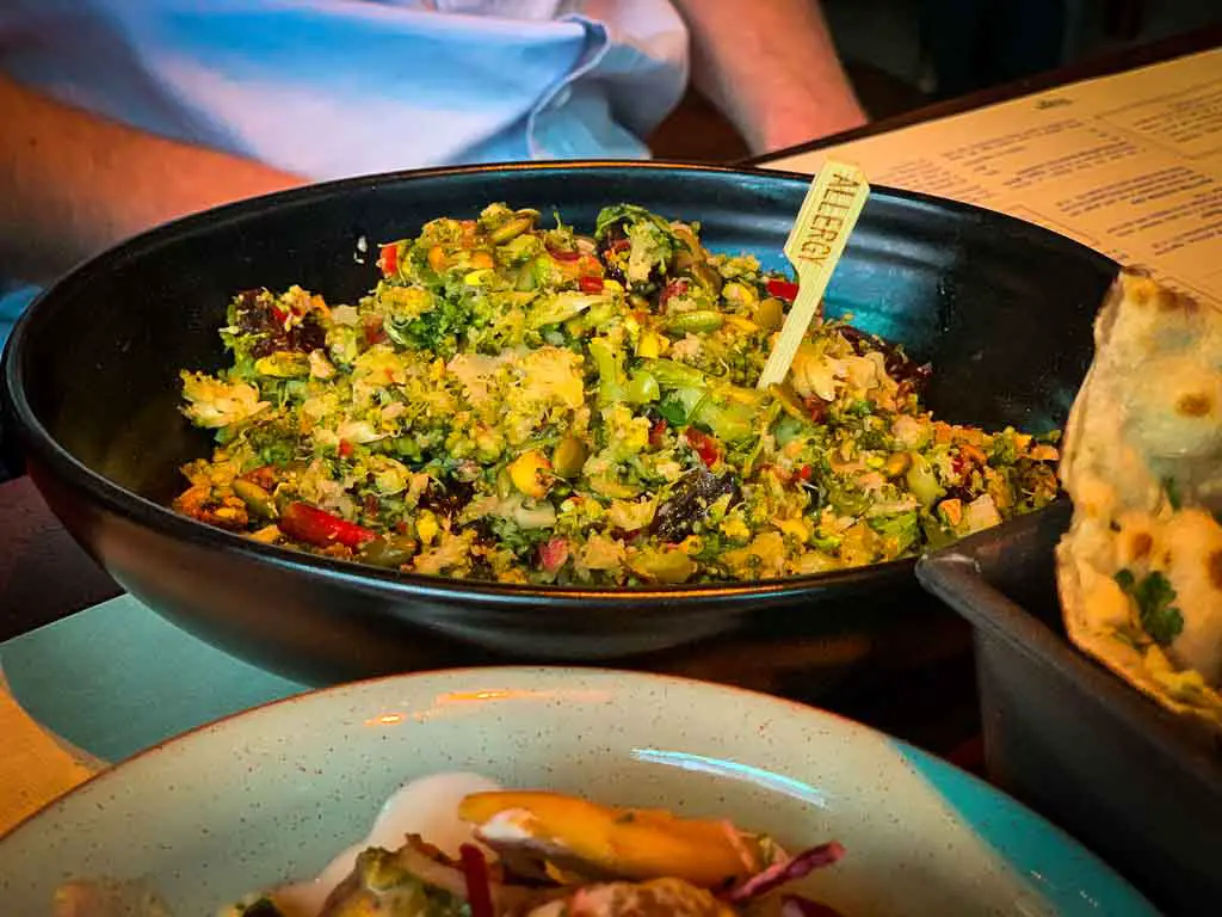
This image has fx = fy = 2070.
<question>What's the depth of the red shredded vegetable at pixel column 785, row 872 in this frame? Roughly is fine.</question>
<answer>33 centimetres</answer>
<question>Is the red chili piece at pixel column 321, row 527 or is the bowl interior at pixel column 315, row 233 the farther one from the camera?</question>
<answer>the bowl interior</answer>
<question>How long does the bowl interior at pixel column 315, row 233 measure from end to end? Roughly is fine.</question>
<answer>28 centimetres</answer>
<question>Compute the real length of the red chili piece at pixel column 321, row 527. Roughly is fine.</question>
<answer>2 centimetres</answer>
